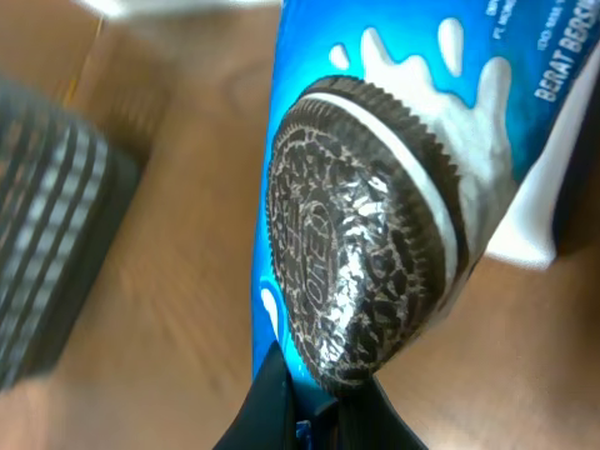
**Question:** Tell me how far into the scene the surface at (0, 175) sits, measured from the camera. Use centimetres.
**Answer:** 39.8 cm

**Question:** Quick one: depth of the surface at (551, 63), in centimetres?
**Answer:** 5.4 cm

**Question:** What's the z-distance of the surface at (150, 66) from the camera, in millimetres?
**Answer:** 575 mm

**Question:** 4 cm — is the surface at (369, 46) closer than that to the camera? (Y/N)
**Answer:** N

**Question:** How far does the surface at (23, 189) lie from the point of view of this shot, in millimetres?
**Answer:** 415 mm

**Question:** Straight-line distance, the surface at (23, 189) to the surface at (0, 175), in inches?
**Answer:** 0.9 in

